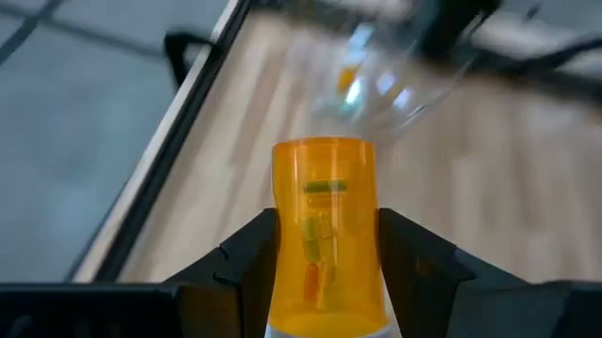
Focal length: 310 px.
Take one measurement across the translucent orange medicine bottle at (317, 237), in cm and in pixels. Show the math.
Actual size ≈ 3.1 cm
Endpoints: (280, 237), (374, 237)
Apparent size = 374 − 280 = 94 px
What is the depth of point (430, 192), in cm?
43.9
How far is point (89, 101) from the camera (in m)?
1.375
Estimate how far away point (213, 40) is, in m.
0.471
